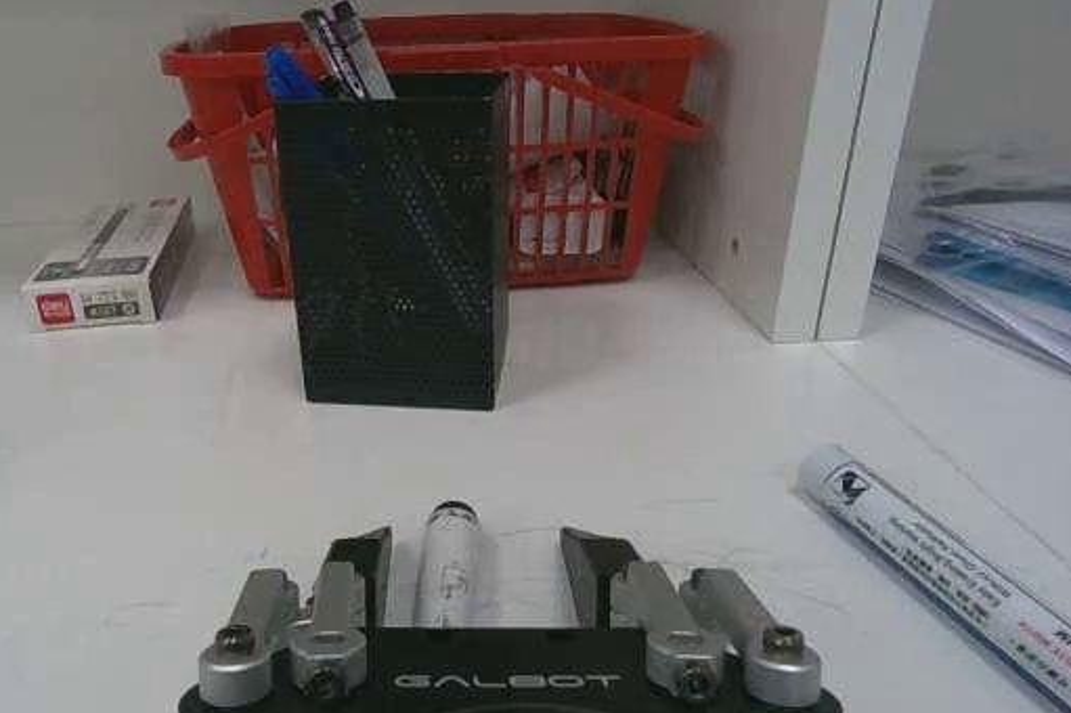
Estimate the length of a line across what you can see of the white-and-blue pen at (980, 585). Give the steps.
Physical size ~ 1.6 cm
Opposite edges: (953, 619), (997, 566)
Size in pixels = sqrt((997 - 953)**2 + (619 - 566)**2) = 69 px
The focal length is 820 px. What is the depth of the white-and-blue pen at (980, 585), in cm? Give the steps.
Distance from the camera = focal length * physical size / size in pixels = 820 * 1.6 / 69 = 19.0 cm
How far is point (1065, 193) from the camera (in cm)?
34.0
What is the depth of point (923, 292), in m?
0.373
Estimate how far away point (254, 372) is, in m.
0.334
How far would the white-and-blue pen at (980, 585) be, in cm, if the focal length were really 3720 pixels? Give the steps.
Distance from the camera = focal length * physical size / size in pixels = 3720 * 1.6 / 69 = 86.3 cm
